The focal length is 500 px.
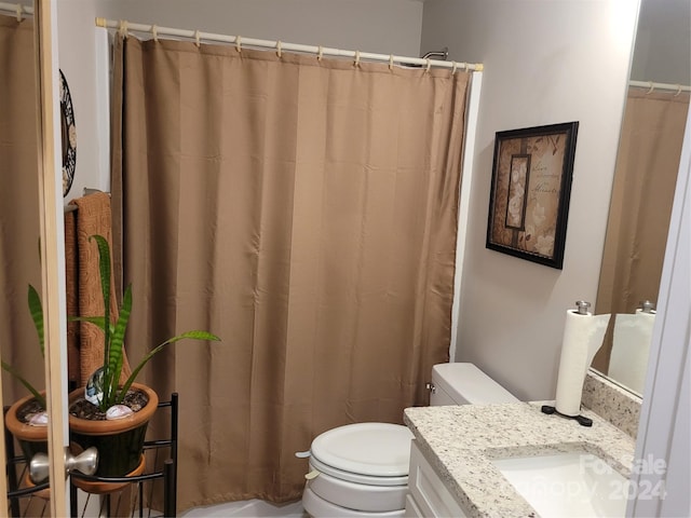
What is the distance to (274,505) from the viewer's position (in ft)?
7.57

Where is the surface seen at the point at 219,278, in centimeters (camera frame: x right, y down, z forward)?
(-52, 8, 207)

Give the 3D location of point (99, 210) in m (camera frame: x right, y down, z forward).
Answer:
(-0.75, -0.15, 1.53)

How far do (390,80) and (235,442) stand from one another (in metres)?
1.71

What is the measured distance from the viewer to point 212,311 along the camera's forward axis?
208 cm

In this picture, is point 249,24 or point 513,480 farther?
point 249,24

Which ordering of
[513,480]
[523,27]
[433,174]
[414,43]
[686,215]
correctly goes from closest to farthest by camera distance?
[686,215] → [513,480] → [523,27] → [433,174] → [414,43]

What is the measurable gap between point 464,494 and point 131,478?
74 cm

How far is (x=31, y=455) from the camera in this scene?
0.78 m

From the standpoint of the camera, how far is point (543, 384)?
1.73 meters

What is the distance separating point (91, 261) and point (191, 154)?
2.36 ft

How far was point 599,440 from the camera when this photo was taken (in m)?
1.29

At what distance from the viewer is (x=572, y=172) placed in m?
1.60

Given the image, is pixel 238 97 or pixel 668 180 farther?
pixel 238 97

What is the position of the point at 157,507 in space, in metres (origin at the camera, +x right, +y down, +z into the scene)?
(-0.82, 1.08, 2.16)

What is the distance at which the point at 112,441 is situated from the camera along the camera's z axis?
119 centimetres

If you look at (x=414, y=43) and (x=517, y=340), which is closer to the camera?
(x=517, y=340)

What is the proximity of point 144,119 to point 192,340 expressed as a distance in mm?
904

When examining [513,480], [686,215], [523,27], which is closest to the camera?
[686,215]

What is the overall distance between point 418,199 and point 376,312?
21.3 inches

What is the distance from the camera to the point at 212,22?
2.44 metres

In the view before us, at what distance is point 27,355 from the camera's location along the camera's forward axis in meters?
0.76

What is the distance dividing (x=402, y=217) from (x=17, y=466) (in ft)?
5.68
